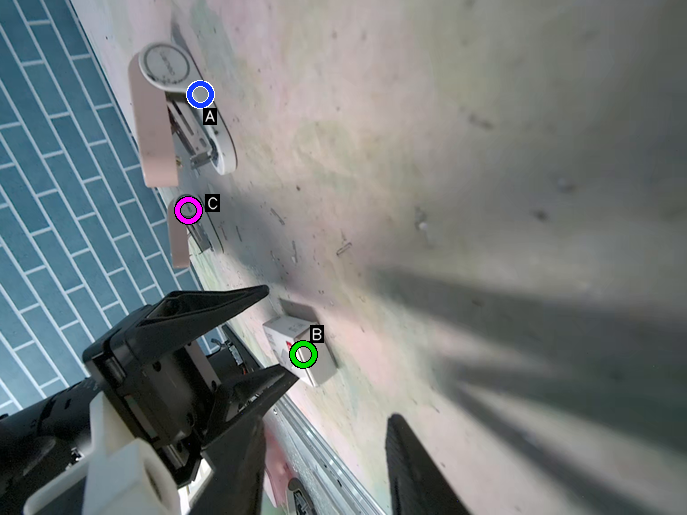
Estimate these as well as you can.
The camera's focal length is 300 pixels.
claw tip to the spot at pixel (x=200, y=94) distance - 159 millimeters
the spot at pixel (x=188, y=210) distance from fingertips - 255 millimeters
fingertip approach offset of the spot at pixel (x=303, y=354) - 61 millimeters
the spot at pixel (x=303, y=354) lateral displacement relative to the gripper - left: 8 millimeters
